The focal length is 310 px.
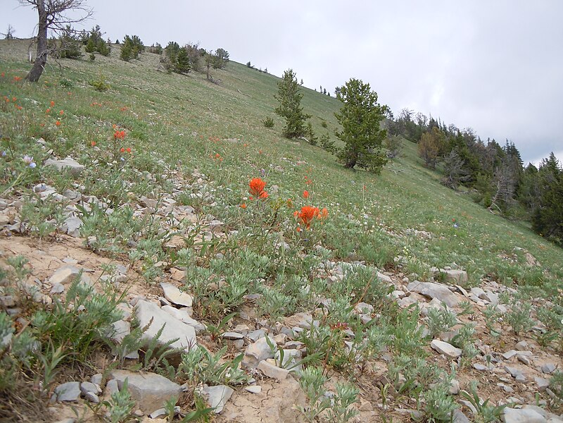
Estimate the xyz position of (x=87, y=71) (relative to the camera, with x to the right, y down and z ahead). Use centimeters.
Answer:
(-1675, -1207, 2650)

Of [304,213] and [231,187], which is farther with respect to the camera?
[231,187]

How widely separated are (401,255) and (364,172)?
17862mm

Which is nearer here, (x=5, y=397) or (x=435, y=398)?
(x=5, y=397)

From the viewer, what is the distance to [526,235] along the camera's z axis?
28.2 m

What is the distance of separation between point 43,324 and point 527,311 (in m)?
5.47

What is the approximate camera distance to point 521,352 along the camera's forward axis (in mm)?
3645

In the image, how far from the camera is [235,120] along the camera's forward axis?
2641 cm

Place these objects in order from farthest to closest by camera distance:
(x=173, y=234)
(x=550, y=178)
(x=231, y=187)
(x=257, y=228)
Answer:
(x=550, y=178) > (x=231, y=187) > (x=257, y=228) > (x=173, y=234)

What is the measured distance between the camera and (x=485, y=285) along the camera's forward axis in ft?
20.7

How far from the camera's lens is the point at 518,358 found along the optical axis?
355 cm

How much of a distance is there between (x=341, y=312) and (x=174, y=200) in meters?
3.93

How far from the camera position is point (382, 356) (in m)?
3.01

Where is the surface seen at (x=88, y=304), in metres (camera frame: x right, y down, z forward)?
(-1.23, 0.59, 1.96)

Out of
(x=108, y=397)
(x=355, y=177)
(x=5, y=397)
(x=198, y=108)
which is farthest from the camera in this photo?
(x=198, y=108)

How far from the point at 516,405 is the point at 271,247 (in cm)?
300

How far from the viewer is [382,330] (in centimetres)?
299

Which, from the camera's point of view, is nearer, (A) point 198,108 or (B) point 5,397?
(B) point 5,397

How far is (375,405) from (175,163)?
7422 millimetres

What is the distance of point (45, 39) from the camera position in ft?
52.9

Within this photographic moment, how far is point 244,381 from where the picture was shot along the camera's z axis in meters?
2.24

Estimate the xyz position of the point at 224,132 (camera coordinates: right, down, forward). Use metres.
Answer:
(-3.41, -4.66, 18.22)

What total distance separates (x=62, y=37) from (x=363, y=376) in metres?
22.7
